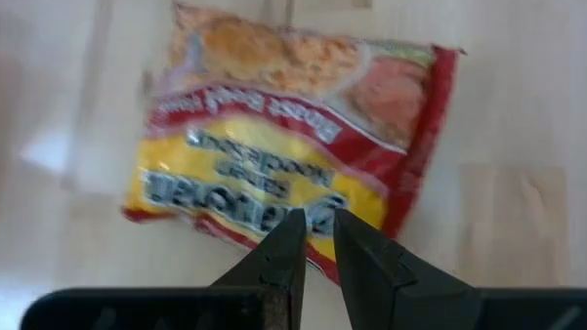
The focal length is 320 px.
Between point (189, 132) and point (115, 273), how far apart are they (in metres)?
0.10

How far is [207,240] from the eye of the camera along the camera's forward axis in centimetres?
16.3

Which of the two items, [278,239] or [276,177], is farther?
[276,177]

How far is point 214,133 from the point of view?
0.437 feet

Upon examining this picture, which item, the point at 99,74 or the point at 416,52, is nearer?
the point at 416,52

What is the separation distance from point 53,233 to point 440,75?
0.729 ft

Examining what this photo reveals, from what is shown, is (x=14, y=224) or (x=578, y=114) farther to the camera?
(x=14, y=224)

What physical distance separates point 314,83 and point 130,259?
0.440 ft

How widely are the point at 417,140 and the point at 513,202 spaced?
55 millimetres

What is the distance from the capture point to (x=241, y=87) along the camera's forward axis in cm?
13.6

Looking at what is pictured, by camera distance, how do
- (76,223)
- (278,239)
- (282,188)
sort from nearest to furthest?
(278,239) → (282,188) → (76,223)

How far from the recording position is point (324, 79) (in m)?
0.14

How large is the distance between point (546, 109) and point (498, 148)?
2.7 cm

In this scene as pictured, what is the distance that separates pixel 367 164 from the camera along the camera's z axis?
0.12 metres

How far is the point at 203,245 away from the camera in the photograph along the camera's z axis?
16.3 centimetres

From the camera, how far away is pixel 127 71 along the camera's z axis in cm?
18.9

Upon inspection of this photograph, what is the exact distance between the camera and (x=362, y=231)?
0.09 meters

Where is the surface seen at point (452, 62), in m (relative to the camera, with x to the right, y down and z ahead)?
(0.069, -0.044, 0.137)

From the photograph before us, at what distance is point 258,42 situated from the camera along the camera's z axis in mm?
143

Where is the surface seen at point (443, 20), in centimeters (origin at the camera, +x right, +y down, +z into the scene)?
(7.5, -7.2, 15.8)

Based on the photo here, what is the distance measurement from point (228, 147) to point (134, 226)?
8.3 centimetres

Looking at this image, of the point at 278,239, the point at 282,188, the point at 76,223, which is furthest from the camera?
the point at 76,223

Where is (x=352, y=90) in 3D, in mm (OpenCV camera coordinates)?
(24, -31, 132)
